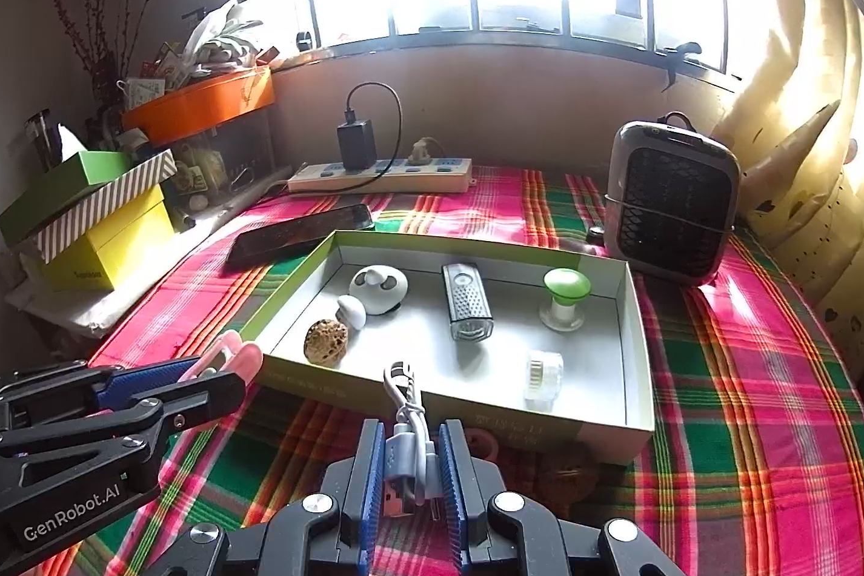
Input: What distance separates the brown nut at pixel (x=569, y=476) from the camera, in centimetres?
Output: 14.6 centimetres.
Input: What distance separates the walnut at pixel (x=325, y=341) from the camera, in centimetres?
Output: 22.0 centimetres.
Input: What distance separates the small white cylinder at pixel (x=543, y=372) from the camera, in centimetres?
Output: 18.6 centimetres.
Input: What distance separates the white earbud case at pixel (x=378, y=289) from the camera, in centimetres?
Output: 26.6 centimetres.
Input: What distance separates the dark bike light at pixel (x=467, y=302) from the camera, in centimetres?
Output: 23.6 centimetres.
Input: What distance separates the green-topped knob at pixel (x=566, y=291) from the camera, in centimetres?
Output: 22.4 centimetres.
